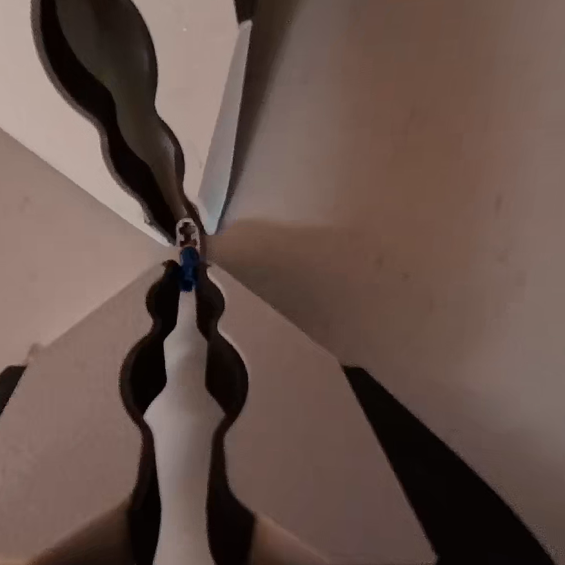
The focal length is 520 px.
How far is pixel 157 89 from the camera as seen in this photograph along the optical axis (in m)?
0.12

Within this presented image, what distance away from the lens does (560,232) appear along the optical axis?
170 mm

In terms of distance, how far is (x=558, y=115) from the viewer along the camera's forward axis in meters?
0.17

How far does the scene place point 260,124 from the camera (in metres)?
0.16

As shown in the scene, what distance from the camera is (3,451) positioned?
0.07 m

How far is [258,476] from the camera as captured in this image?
0.07 m

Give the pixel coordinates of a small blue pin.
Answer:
(188, 262)

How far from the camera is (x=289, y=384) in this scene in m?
0.09

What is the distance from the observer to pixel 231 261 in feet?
0.55
